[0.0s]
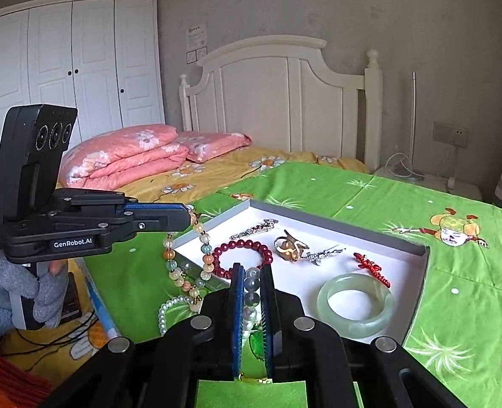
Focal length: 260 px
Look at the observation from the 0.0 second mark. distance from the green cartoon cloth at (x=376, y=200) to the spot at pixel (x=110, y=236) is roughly 0.462 meters
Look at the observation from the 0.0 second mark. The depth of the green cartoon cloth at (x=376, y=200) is 0.471 meters.
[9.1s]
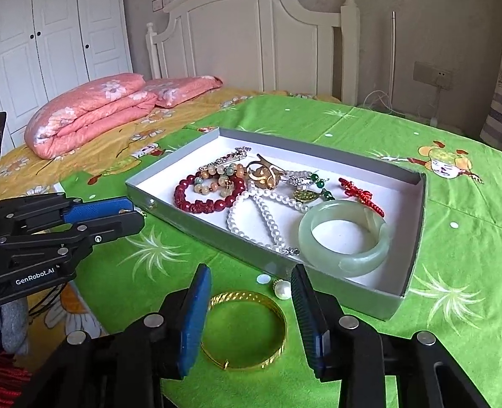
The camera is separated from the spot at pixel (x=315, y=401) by 0.116 meters.
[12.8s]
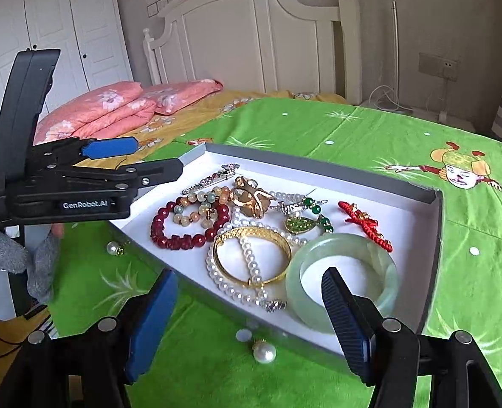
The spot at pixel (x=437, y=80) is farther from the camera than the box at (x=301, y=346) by 0.674 meters.
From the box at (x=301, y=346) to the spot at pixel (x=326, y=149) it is 0.283 meters.
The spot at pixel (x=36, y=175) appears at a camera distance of 0.122 meters.
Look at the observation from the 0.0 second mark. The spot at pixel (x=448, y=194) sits 0.460 meters from the camera.
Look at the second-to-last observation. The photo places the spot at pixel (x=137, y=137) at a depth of 0.950 meters.
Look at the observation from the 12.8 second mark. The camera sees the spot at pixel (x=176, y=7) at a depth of 1.301 meters.
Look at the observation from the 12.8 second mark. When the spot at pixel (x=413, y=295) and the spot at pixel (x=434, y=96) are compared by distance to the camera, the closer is the spot at pixel (x=413, y=295).
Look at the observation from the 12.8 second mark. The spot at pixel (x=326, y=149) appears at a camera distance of 0.350 meters.
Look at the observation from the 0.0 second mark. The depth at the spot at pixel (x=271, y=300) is 0.091 meters.
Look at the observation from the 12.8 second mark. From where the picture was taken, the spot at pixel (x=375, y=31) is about 0.851 meters away.
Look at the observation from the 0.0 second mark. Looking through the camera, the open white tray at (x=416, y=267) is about 0.273 meters away.
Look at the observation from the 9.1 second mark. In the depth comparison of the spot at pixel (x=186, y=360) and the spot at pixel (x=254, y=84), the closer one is the spot at pixel (x=186, y=360).
